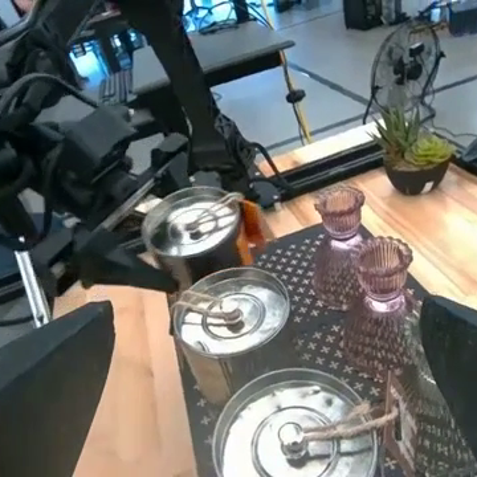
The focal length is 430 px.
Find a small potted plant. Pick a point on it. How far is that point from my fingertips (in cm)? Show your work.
Where the fingertips would meet: at (272, 314), depth ≈ 10.9 cm
Small potted plant: at (418, 153), depth ≈ 66.9 cm
Ahead = object depth - fingertip depth = 66.9 - 10.9 = 56.0 cm
Right of the fingertips ≈ 28.2 cm
Down from the fingertips ≈ -15.6 cm
Distance = √(ahead² + right² + down²) = √(56.0² + 28.2² + (-15.6)²) = 64.6 cm
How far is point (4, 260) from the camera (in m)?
1.720
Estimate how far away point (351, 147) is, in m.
0.860
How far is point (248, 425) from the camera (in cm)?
20.9
